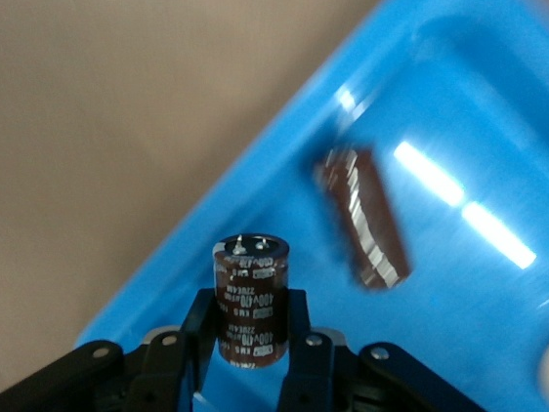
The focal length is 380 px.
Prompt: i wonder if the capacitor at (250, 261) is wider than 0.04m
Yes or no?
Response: no

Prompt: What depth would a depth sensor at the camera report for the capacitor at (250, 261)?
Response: 0.137m

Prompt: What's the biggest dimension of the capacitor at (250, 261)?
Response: 0.051m

